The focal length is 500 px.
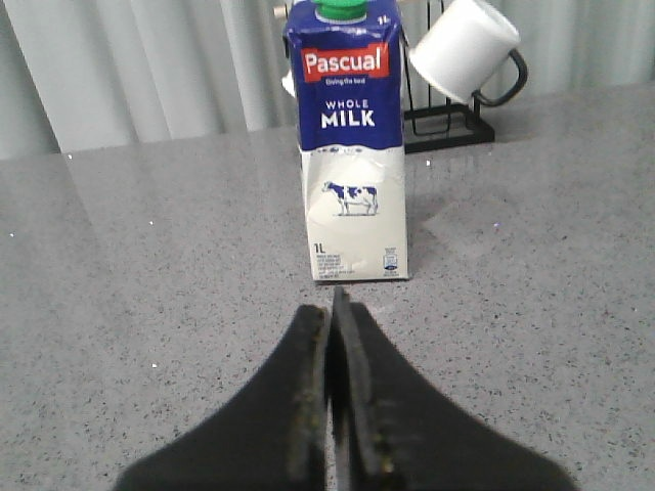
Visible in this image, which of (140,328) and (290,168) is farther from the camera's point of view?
(290,168)

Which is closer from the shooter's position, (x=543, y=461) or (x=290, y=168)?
(x=543, y=461)

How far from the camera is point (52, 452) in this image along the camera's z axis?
289 mm

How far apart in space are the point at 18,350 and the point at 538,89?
73.6 centimetres

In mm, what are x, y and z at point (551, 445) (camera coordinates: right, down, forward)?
(111, 112, 253)

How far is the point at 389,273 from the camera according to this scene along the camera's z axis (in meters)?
0.381

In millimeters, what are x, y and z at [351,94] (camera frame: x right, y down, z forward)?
(15, -82, 319)

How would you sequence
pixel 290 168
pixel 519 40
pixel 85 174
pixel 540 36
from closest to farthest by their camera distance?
pixel 519 40, pixel 290 168, pixel 85 174, pixel 540 36

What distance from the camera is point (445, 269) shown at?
0.392 metres

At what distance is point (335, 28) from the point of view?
30.3 centimetres

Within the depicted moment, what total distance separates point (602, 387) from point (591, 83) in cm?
62.6

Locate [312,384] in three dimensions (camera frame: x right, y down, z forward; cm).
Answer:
(-0.3, 2.6, 8.1)

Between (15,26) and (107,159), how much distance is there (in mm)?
208

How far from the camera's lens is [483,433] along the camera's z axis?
0.220ft

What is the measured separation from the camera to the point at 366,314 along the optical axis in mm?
110

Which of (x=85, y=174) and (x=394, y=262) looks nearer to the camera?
(x=394, y=262)

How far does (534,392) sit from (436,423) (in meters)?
0.246

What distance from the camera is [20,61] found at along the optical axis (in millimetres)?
716

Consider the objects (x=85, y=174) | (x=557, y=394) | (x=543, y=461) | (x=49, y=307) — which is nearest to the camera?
(x=543, y=461)

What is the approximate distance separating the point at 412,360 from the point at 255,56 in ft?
1.769

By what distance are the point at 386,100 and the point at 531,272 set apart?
17.2 cm

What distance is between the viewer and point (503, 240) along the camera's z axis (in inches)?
16.40

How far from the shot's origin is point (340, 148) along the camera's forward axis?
338 millimetres
